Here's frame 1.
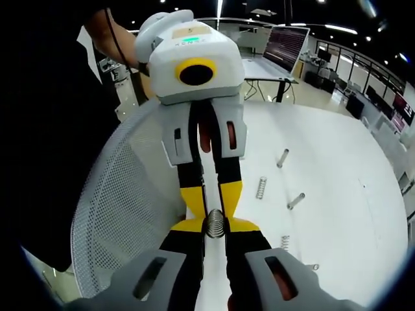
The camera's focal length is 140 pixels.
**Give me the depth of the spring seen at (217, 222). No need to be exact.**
11 cm

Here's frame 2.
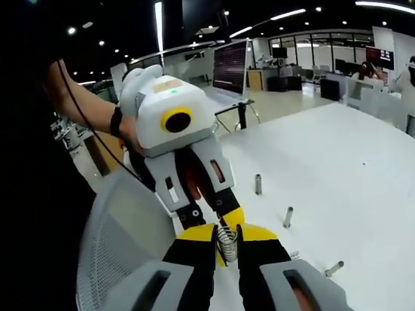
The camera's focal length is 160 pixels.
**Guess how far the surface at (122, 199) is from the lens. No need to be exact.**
29 cm

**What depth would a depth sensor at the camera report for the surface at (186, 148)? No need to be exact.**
17 cm

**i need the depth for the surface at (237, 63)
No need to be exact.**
55 cm

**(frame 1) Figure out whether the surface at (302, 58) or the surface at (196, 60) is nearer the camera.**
the surface at (196, 60)

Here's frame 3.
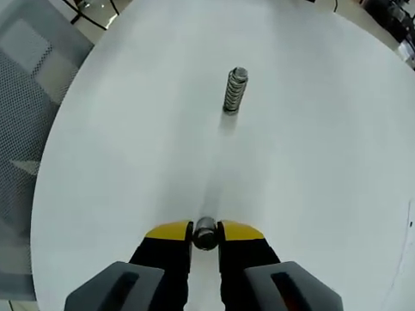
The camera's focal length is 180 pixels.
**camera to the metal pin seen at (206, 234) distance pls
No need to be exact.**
10 cm

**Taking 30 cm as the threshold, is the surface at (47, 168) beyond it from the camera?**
no

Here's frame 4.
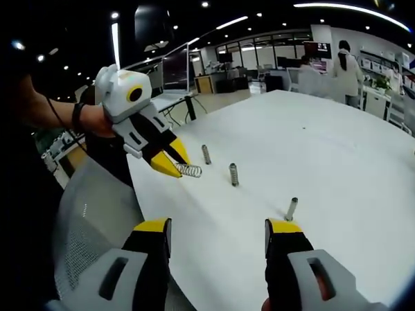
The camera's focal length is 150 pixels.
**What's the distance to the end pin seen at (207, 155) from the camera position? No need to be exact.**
39 cm

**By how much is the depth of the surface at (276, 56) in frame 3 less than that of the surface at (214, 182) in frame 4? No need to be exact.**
14 cm

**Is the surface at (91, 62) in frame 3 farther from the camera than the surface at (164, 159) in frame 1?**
no

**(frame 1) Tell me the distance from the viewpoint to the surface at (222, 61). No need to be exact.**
7 cm

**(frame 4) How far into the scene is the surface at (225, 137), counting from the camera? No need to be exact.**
52 cm

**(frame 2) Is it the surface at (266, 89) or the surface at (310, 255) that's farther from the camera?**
the surface at (266, 89)

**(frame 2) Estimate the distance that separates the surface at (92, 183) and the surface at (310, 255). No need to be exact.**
279 cm

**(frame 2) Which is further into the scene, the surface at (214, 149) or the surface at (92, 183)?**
the surface at (92, 183)

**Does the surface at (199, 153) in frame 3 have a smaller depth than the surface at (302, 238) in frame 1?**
yes

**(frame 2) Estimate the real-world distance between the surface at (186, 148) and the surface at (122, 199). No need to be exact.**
22 cm

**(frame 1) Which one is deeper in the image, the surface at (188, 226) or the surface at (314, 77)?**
the surface at (314, 77)

